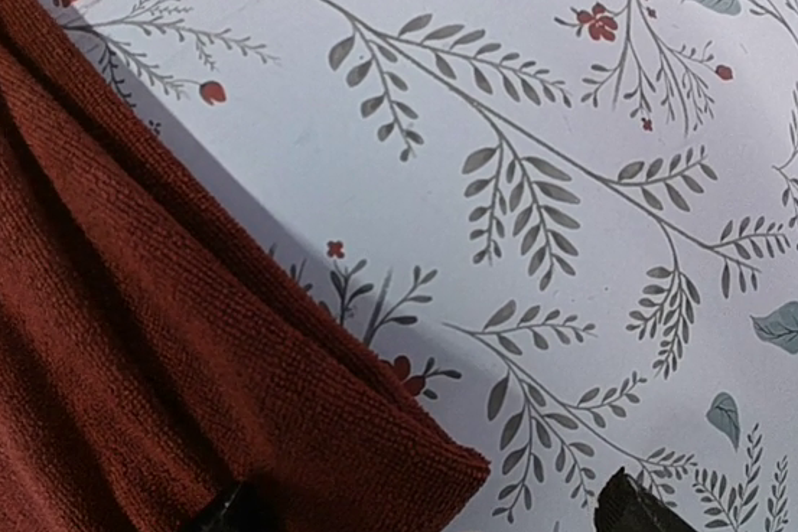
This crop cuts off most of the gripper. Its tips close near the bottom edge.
**To get my fingers lined up with the dark red towel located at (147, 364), which way and how far do I move sideways? No need to be exact. Spell it out.**
Left by six centimetres

